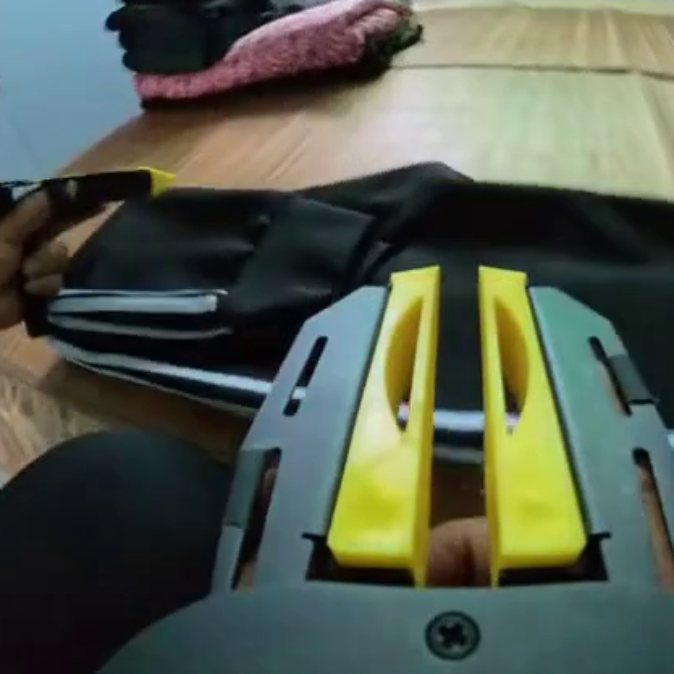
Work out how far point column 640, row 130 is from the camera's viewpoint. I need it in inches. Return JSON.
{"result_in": 23.2}
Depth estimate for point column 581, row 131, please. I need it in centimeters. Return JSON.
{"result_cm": 62.8}
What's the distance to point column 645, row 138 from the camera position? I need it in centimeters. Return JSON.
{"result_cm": 57.0}
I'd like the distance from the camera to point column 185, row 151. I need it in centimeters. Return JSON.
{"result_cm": 100.1}
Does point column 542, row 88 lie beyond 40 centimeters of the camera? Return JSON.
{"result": true}
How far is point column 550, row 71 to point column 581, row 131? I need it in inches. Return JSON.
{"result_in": 13.0}
